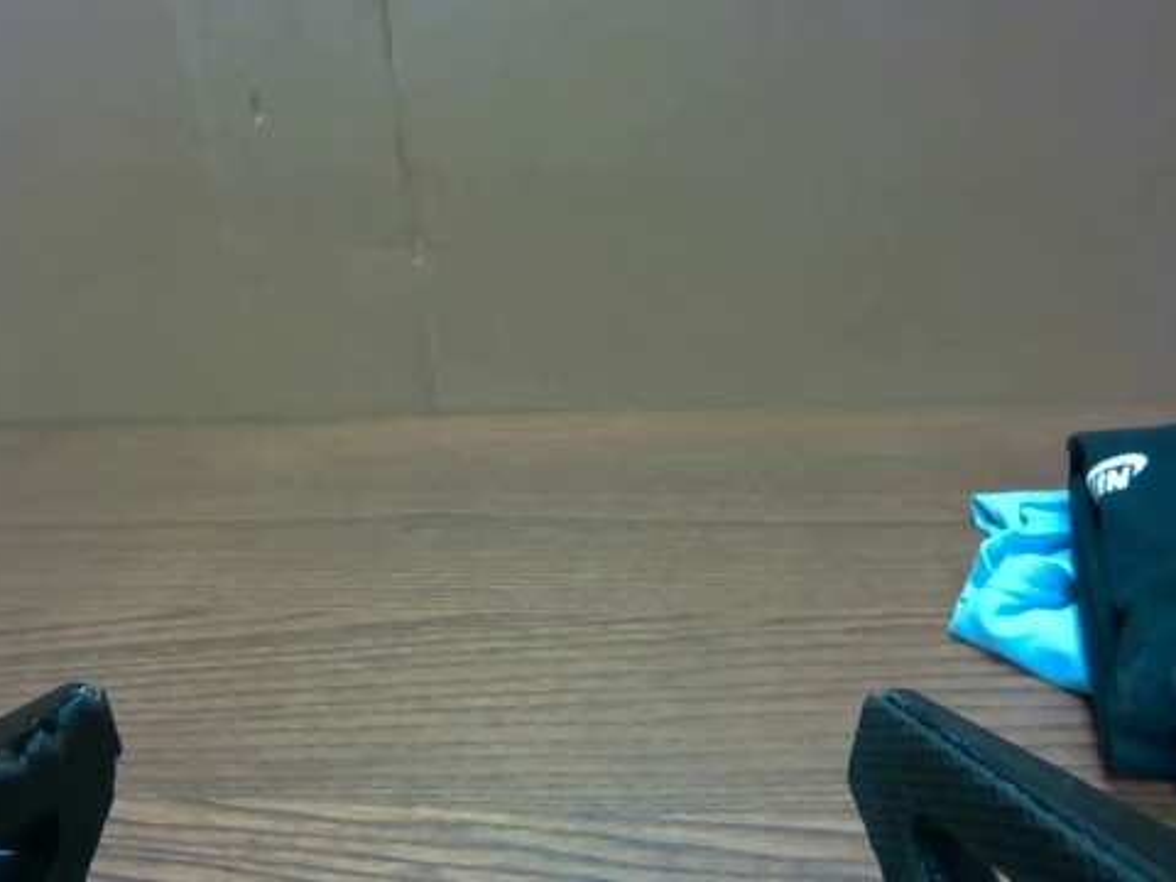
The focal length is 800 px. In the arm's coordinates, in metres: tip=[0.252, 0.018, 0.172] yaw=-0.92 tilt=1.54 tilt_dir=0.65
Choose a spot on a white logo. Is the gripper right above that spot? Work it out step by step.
White logo: at (1113, 476)
Where the gripper would land: below the picture
Error right in the picture ≈ 0.269 m
Error up in the picture ≈ 0.235 m
Picture right, in the arm's axes = (cos(yaw), sin(yaw)) = (cos(-0.92), sin(-0.92)) = (0.606, -0.796)
Picture up, in the arm's axes = (-sin(yaw), cos(yaw)) = (0.796, 0.606)
Move = error right · picture right + error up · picture up = 0.269 · (0.606, -0.796) + 0.235 · (0.796, 0.606) = (0.350, -0.072) m
Goal = tip + move = (0.252, 0.018) + (0.350, -0.072) = (0.602, -0.054) m
Length of the move = √(0.350² + (-0.072)²) = 0.357 m
Lined up (within 0.02 m)? 0.357 ≥ 0.02, so no
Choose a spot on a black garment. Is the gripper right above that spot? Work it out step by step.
Black garment: at (1172, 481)
Where the gripper would land: below the picture
Error right in the picture ≈ 0.283 m
Error up in the picture ≈ 0.221 m
Picture right, in the arm's axes = (cos(yaw), sin(yaw)) = (cos(-0.92), sin(-0.92)) = (0.606, -0.796)
Picture up, in the arm's axes = (-sin(yaw), cos(yaw)) = (0.796, 0.606)
Move = error right · picture right + error up · picture up = 0.283 · (0.606, -0.796) + 0.221 · (0.796, 0.606) = (0.347, -0.091) m
Goal = tip + move = (0.252, 0.018) + (0.347, -0.091) = (0.599, -0.073) m
Length of the move = √(0.347² + (-0.091)²) = 0.359 m
Lined up (within 0.02 m)? 0.359 ≥ 0.02, so no
